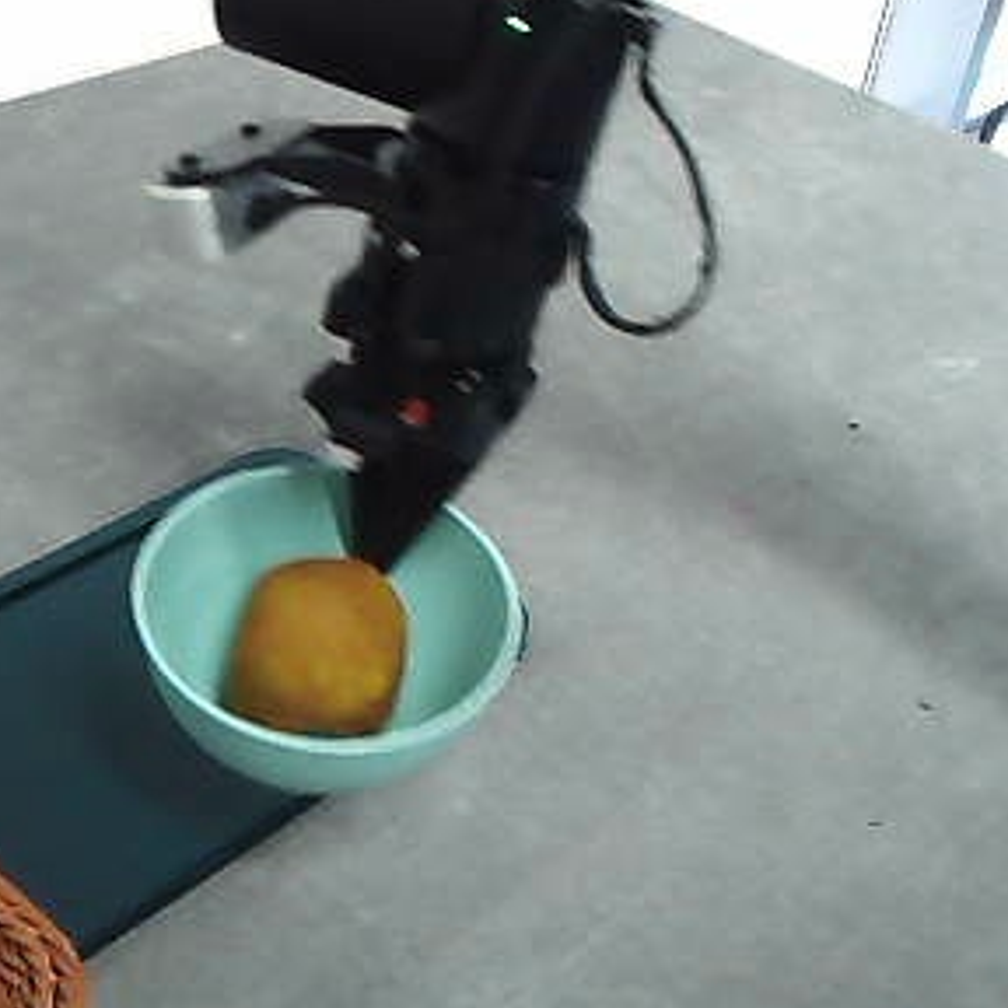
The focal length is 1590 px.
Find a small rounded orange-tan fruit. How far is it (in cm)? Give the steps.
Pixel: (323, 628)
Edge pixels: (243, 628), (404, 663)
Apparent size = √((404 - 243)² + (663 - 628)²) = 165 px
Physical size ≈ 5.7 cm
Depth = focal length · physical size / apparent size = 1590 · 5.7 / 165 = 54.9 cm
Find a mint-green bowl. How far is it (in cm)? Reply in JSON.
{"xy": [246, 523], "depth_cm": 57.3}
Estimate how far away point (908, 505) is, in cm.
75.2
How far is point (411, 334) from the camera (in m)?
0.494
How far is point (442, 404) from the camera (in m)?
0.514
